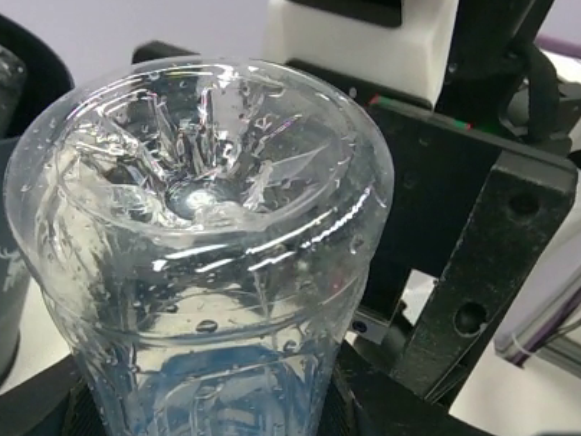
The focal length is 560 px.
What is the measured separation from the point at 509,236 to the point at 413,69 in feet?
0.189

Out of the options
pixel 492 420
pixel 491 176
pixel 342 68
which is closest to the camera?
pixel 491 176

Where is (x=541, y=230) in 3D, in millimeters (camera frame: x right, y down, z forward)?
(66, 4, 154)

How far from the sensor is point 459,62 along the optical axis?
0.235 metres

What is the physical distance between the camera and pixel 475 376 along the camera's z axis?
2.577 feet

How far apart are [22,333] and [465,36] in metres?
0.464

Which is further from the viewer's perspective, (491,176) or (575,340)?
(575,340)

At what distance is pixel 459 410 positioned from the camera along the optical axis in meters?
0.710

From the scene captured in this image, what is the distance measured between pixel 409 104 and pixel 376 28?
0.025 metres

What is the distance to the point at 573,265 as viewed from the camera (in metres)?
0.786

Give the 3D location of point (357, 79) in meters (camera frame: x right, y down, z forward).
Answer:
(0.021, -0.043, 0.183)

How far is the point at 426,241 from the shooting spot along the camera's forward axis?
0.587ft

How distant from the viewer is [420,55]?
0.565 ft

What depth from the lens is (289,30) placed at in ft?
0.607

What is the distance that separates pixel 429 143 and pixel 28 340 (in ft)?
1.525

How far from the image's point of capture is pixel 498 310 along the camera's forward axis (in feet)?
0.533

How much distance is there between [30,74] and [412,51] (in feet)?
1.115

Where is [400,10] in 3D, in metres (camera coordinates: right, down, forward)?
(0.030, -0.057, 0.163)

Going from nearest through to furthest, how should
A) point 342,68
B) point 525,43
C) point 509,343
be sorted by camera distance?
point 342,68, point 525,43, point 509,343

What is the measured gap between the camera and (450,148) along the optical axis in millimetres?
166

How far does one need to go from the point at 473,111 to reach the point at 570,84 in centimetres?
7.5

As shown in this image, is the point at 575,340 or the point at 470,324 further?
the point at 575,340

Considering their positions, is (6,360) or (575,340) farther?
(575,340)
